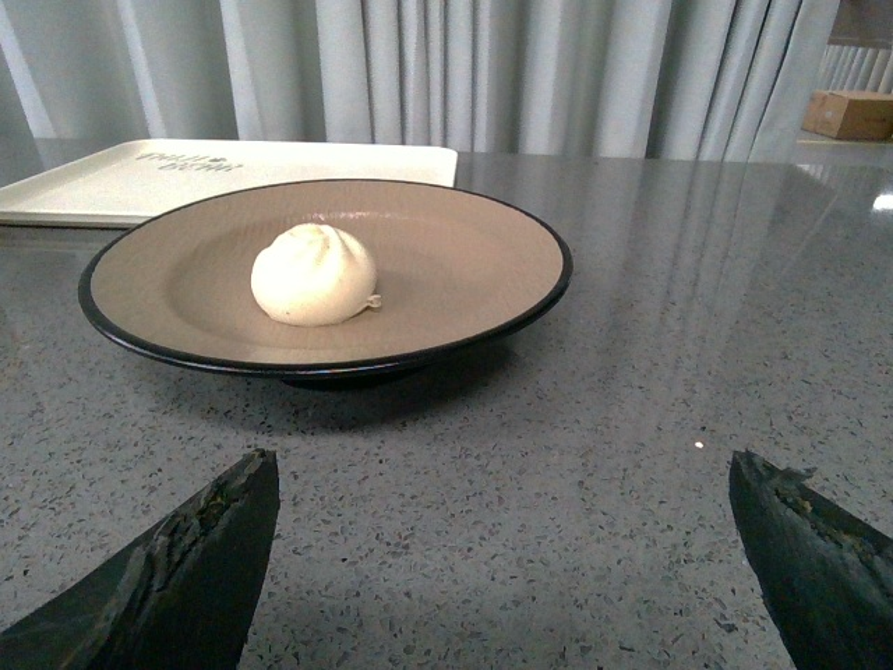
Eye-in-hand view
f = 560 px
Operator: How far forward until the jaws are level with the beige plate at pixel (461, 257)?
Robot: approx. 21.6 centimetres
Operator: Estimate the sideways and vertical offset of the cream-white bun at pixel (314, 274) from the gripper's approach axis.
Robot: left: 6.4 centimetres; down: 2.3 centimetres
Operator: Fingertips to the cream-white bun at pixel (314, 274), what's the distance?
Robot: approx. 15.8 centimetres
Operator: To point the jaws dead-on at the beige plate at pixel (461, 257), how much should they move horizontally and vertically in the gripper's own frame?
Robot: left: 0.1 centimetres; down: 4.5 centimetres
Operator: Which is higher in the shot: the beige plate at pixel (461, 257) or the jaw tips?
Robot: the beige plate at pixel (461, 257)
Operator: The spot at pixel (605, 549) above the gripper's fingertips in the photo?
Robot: no
